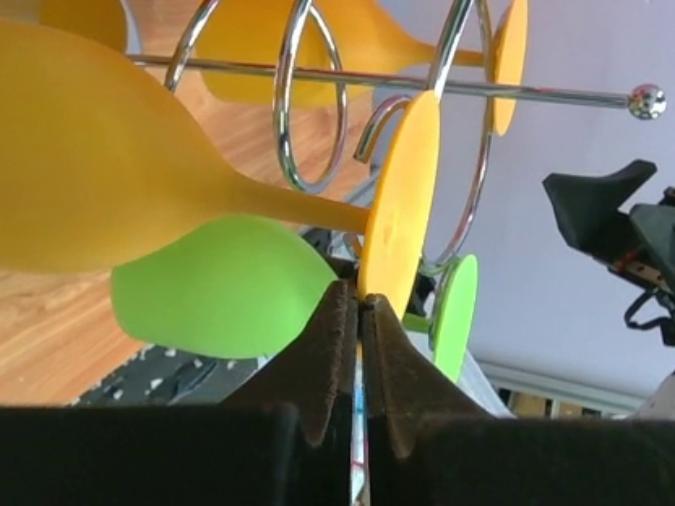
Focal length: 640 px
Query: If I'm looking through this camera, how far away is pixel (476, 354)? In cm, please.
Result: 99.2
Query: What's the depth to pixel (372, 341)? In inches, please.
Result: 4.1
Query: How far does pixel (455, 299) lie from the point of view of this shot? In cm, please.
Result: 27.8
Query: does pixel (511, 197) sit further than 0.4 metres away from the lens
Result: yes
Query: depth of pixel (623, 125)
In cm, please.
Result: 79.4
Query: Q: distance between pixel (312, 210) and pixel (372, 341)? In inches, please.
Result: 2.5
